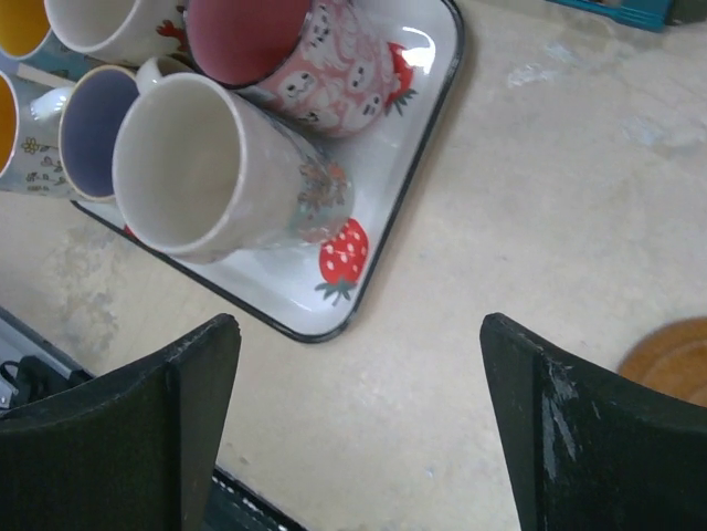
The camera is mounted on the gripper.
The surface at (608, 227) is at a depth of 288 mm.
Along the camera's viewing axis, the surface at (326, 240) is 362 mm out.
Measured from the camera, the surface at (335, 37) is 261 mm away.
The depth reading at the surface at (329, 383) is 371 mm.
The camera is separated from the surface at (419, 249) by 341 mm.
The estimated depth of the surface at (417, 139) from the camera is 331 mm.
